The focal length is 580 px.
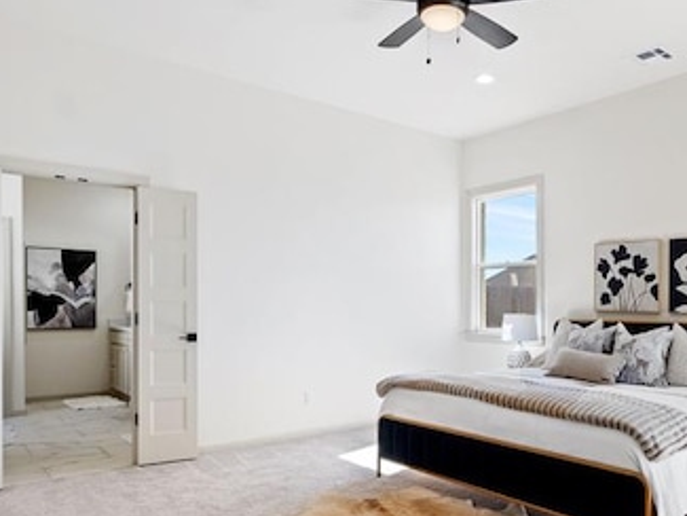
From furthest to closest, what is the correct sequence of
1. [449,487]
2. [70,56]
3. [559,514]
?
[70,56] → [449,487] → [559,514]

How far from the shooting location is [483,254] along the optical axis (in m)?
6.58

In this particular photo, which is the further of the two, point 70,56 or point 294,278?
point 294,278

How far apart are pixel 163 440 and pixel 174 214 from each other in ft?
5.76

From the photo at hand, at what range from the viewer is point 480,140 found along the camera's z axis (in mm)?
6546

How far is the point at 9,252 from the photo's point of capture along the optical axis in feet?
23.2

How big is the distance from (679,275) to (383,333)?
291cm

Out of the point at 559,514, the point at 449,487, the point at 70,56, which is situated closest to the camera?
the point at 559,514

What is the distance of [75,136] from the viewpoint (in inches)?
184

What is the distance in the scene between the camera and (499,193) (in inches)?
249

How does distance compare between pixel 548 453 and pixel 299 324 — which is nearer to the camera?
pixel 548 453

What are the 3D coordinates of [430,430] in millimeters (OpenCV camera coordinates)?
(576, 1123, 3657)

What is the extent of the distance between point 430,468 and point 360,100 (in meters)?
3.45

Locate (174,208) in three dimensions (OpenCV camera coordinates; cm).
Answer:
(-127, -36, 487)

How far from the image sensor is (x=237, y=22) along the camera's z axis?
13.8 ft

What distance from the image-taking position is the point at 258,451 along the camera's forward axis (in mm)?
4897

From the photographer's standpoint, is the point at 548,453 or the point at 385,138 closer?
the point at 548,453

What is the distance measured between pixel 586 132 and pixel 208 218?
11.5 ft

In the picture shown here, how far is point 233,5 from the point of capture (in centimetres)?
400

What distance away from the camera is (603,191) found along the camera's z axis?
16.9 feet

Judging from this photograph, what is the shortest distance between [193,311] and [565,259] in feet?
11.2

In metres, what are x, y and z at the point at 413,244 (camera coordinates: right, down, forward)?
(0.80, -0.13, 6.35)

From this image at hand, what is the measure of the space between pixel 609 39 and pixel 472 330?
3.46 m
